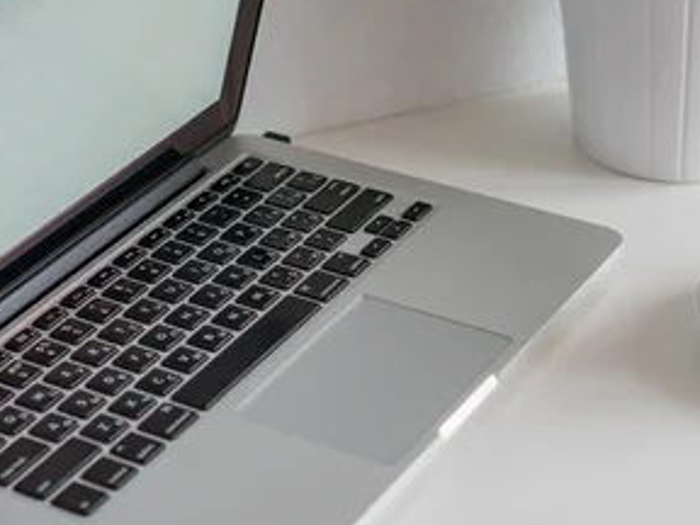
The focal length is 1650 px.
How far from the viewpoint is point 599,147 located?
1.07 m

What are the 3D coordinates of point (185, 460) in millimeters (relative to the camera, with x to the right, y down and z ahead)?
(-78, 94, 795)

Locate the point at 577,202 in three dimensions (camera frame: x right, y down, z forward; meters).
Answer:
(0.14, -0.04, 1.04)

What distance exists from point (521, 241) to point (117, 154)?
24 centimetres

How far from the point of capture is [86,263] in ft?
3.06

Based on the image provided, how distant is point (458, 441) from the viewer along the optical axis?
2.76 ft

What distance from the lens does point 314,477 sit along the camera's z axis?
78 cm

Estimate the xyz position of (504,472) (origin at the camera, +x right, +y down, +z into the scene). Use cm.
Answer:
(8, 10, 82)

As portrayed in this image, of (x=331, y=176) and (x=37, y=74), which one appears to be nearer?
(x=37, y=74)

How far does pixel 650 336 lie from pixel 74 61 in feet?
1.14

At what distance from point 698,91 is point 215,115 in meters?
0.30

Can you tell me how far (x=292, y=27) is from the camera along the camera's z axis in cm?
109

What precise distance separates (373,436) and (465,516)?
2.4 inches

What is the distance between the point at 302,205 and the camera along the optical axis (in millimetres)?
991

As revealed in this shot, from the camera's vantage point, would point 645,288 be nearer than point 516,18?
Yes

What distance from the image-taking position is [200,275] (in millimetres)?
929

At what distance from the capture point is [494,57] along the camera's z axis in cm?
116

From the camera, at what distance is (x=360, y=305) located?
3.01 ft

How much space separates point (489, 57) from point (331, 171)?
19 cm

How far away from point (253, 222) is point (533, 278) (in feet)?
0.56

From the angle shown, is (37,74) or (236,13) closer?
(37,74)
